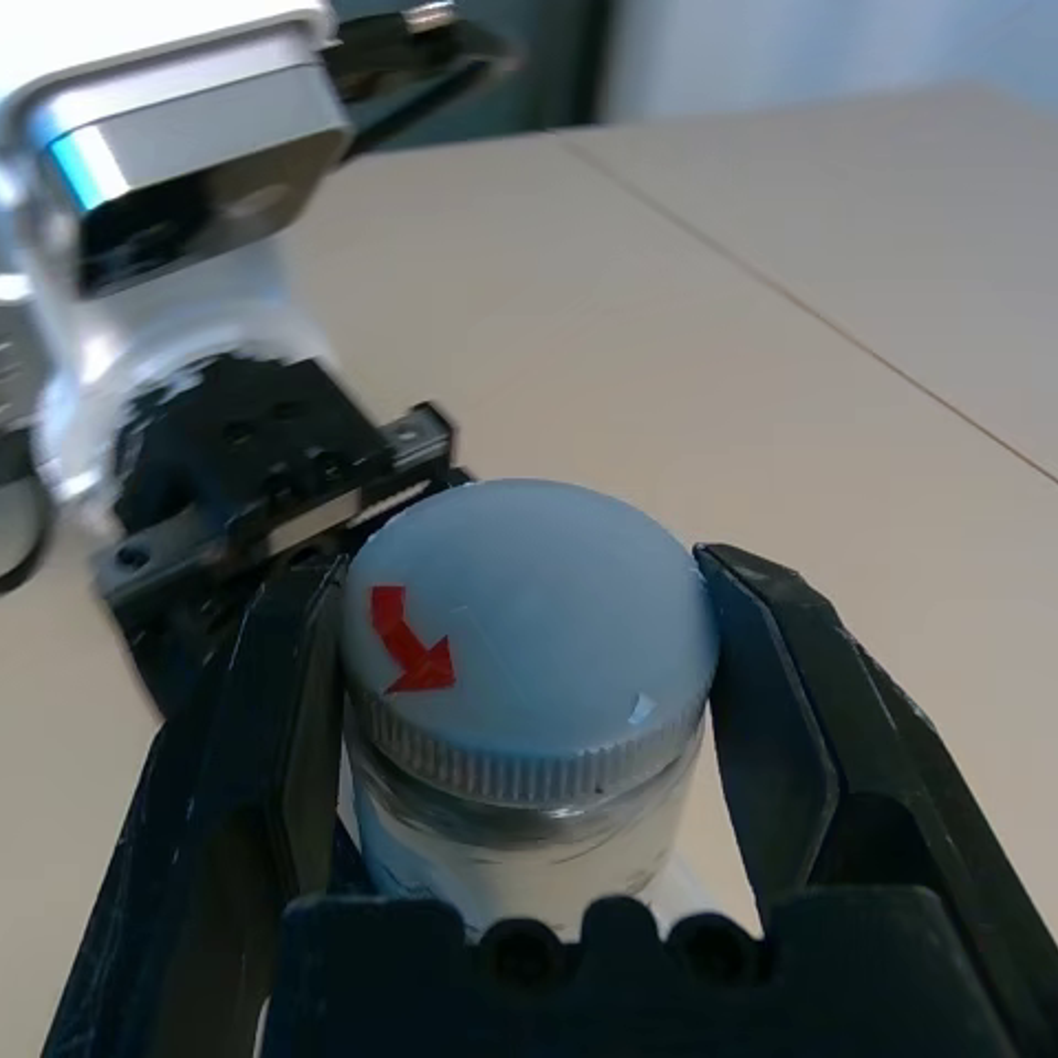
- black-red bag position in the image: not in view
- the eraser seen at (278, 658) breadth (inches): not in this picture
